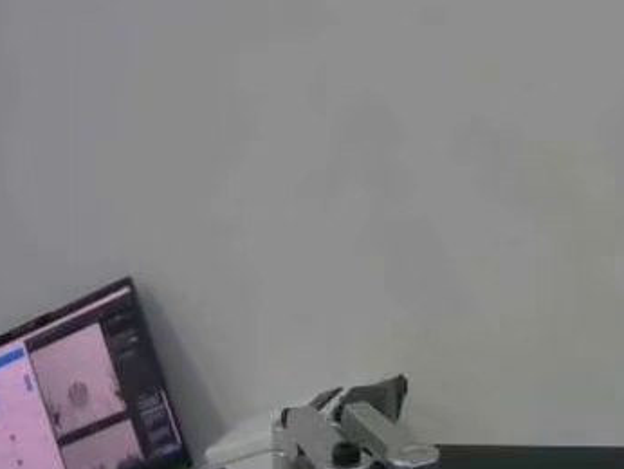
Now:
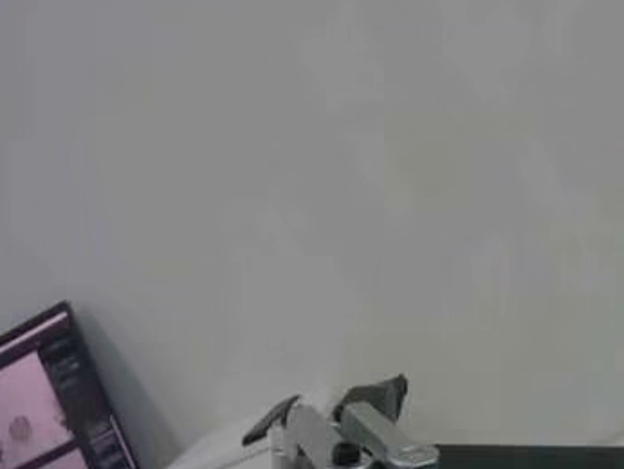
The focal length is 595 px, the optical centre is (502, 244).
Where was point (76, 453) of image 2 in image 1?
[127, 423]
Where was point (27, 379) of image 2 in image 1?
[88, 348]
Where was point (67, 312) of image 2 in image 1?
[130, 288]
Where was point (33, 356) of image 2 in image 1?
[95, 326]
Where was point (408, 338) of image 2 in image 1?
[453, 340]
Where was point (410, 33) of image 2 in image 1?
[479, 41]
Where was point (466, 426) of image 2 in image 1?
[502, 433]
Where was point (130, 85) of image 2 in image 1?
[207, 75]
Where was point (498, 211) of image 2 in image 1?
[552, 222]
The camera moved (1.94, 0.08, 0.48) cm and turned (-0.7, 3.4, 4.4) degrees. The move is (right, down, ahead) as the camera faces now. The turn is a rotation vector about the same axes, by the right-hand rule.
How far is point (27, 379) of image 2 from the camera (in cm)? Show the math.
Match in image 1: (88, 348)
Lens distortion: too large to triangulate
Estimated depth ≈ 72.5 cm
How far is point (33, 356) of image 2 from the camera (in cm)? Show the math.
Match in image 1: (95, 326)
Lens distortion: too large to triangulate
Estimated depth ≈ 72.2 cm
